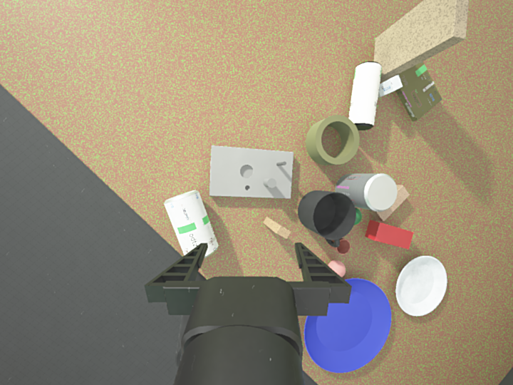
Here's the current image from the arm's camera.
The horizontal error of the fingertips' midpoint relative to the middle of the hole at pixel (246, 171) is 80 mm.
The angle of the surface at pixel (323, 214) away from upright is 90 deg.
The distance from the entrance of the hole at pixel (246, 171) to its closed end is 6 mm.
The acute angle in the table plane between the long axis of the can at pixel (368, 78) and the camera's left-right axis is 83 deg.
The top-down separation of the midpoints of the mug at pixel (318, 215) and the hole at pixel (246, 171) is 189 mm.
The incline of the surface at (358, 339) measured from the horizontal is 1 deg.
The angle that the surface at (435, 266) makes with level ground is 35 deg.
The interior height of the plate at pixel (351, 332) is 19 mm.
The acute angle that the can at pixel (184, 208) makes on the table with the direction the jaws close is 72 deg.
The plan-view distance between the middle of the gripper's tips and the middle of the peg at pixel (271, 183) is 102 mm.
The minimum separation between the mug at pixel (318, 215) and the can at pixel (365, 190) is 9 mm.
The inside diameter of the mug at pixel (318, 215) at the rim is 93 mm.
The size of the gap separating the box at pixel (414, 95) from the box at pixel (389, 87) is 33 mm.
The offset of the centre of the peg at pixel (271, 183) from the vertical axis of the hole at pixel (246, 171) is 50 mm.
